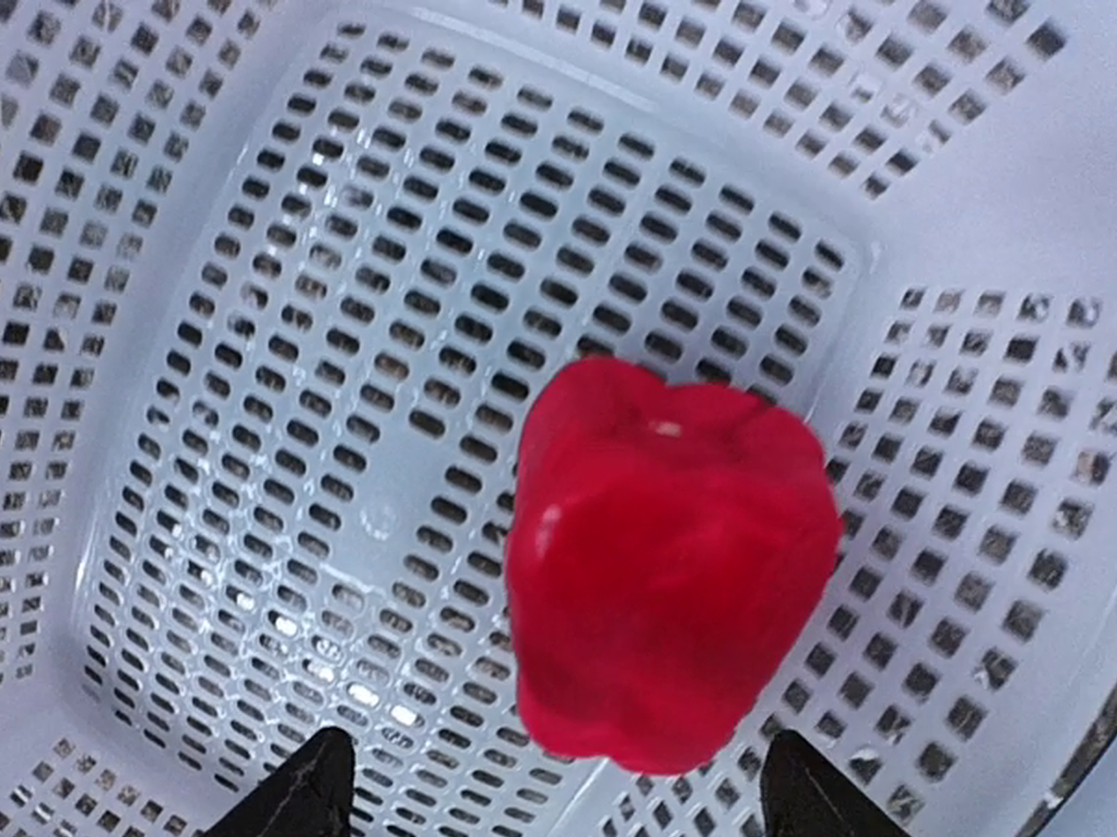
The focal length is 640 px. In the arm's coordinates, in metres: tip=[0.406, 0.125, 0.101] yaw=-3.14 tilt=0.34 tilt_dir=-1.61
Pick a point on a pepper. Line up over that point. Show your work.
Pepper: at (667, 558)
Where the gripper would land: (558, 705)
Gap right in the image ≈ 0.019 m
Gap up in the image ≈ 0.031 m
Image right, in the arm's axes = (cos(yaw), sin(yaw)) = (cos(-3.14), sin(-3.14)) = (-1.000, -0.002)
Image up, in the arm's axes = (-sin(yaw), cos(yaw)) = (0.002, -1.000)
Move = gap right × image right + gap up × image up = 0.019 × (-1.000, -0.002) + 0.031 × (0.002, -1.000) = (-0.019, -0.031) m
New position = tip + move = (0.406, 0.125) + (-0.019, -0.031) = (0.387, 0.094) m
Distance to move = √((-0.019)² + (-0.031)²) = 0.036 m
Already lined up (within 0.02 m)? 0.036 ≥ 0.02, so no
